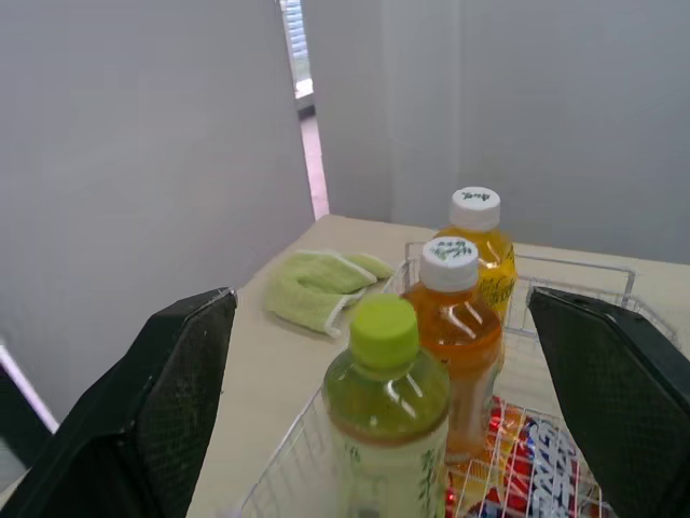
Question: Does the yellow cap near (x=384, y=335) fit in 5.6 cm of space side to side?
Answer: yes

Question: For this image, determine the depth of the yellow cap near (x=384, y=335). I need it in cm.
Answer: It's 18.1 cm away.

